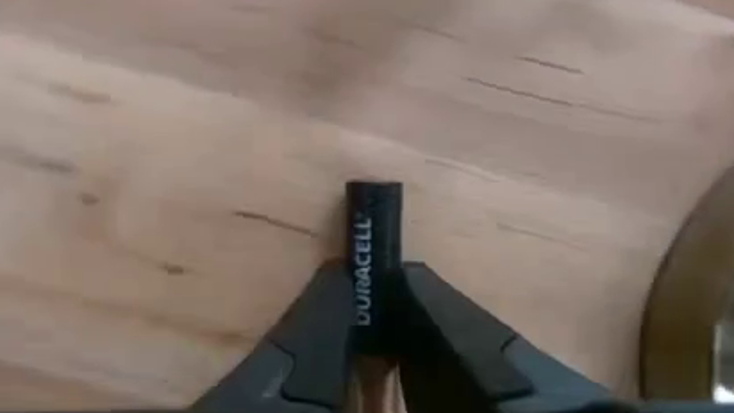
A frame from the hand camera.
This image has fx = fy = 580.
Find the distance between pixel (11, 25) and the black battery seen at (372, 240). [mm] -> 70 mm
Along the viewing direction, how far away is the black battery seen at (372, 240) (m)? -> 0.100 m
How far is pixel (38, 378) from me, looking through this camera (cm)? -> 9.6 cm
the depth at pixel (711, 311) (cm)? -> 10.9 cm
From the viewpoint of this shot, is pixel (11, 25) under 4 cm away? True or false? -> false
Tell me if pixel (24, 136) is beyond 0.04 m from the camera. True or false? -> true
